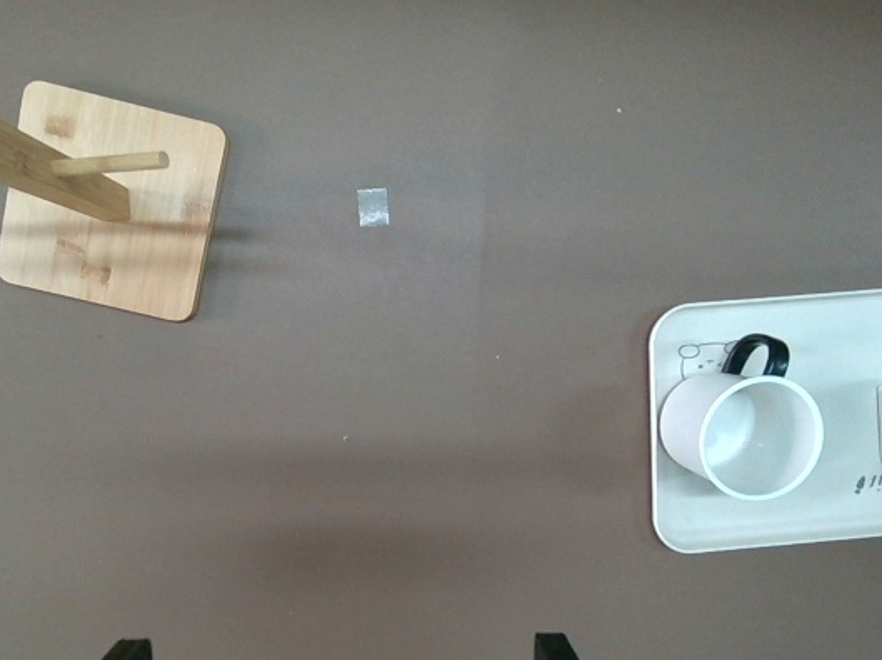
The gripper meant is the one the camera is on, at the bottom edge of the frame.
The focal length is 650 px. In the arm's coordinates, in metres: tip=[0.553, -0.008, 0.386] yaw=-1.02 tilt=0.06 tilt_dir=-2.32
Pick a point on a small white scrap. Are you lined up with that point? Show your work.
Small white scrap: at (374, 215)
Spot straight below the gripper: (368, 412)
Error right in the picture ≈ 0.008 m
Error up in the picture ≈ 0.163 m
Picture right, in the arm's axes = (cos(yaw), sin(yaw)) = (cos(-1.02), sin(-1.02)) = (0.523, -0.852)
Picture up, in the arm's axes = (-sin(yaw), cos(yaw)) = (0.852, 0.523)
Move = error right · picture right + error up · picture up = 0.008 · (0.523, -0.852) + 0.163 · (0.852, 0.523) = (0.143, 0.078) m
New position = tip + move = (0.553, -0.008) + (0.143, 0.078) = (0.696, 0.070) m
Distance to move = √(0.143² + 0.078²) = 0.163 m
Lined up (within 0.02 m)? 0.163 ≥ 0.02, so no
